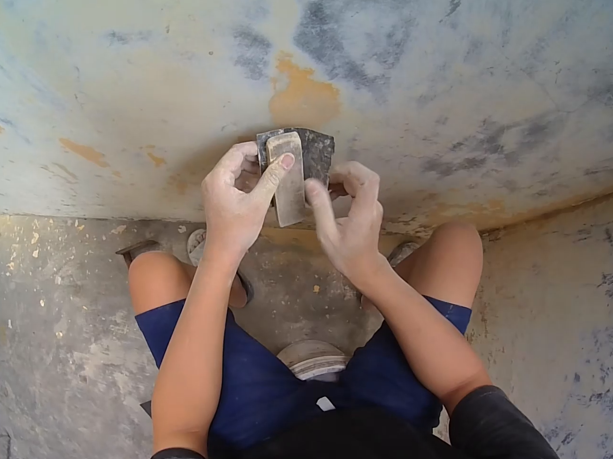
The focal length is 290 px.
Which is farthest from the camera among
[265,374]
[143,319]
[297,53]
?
[265,374]

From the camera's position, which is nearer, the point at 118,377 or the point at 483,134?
the point at 483,134

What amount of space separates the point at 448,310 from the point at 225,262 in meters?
0.331

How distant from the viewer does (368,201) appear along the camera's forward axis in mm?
302

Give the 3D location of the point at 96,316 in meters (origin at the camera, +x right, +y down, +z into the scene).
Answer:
(-0.732, 0.301, 0.797)

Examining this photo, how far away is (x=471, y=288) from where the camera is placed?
0.411m

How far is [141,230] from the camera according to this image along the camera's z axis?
862mm

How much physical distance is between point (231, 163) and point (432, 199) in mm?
417

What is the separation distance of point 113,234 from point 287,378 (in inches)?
31.32

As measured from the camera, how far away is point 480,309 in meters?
0.745

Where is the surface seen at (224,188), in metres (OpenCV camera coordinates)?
(-0.085, -0.044, 0.297)

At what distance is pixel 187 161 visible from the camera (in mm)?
441

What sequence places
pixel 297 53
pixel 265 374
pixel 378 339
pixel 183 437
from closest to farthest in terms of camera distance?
pixel 297 53 → pixel 183 437 → pixel 265 374 → pixel 378 339

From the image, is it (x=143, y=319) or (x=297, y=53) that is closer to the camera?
(x=297, y=53)

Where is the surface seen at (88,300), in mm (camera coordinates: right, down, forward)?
(-765, 244, 797)

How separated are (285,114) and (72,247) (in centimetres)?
100.3

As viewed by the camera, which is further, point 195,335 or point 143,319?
point 143,319

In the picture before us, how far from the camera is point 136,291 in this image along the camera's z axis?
13.72 inches

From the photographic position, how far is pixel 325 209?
12.80 inches

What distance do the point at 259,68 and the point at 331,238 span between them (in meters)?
0.197

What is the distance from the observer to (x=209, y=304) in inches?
12.08

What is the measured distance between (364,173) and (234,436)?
1.284ft

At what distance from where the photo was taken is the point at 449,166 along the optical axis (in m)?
0.400
